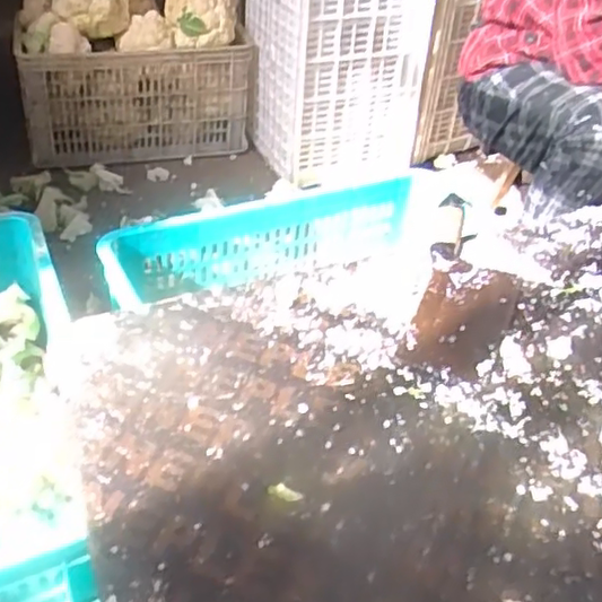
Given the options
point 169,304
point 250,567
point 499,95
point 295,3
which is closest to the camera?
point 250,567

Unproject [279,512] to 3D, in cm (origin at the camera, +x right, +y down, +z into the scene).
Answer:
(-1.5, 14.2, 50.3)

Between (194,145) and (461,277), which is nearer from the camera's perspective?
(461,277)

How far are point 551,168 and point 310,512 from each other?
0.661m

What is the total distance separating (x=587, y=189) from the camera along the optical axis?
3.094ft

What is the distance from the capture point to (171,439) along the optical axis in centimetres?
54.5

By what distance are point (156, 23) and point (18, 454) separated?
1021 mm

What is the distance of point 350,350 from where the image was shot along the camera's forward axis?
2.076ft

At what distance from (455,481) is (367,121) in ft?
3.884

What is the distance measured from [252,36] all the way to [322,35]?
0.280 meters

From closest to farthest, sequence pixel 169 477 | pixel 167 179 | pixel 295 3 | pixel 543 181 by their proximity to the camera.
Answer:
1. pixel 169 477
2. pixel 543 181
3. pixel 295 3
4. pixel 167 179

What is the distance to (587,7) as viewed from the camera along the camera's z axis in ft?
3.094

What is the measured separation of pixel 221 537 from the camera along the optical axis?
1.587ft

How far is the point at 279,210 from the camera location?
3.340 feet

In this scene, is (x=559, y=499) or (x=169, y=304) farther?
(x=169, y=304)

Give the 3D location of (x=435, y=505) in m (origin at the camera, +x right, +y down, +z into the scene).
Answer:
(0.090, 0.138, 0.512)

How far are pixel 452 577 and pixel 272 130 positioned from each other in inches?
51.84

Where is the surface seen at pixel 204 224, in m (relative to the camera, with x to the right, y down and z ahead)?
(-0.130, -0.104, 0.964)

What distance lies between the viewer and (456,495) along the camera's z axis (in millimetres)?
521

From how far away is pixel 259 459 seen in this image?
538 mm

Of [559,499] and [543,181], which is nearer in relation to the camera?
[559,499]

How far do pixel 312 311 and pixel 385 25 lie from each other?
983 mm

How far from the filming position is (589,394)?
0.610 metres
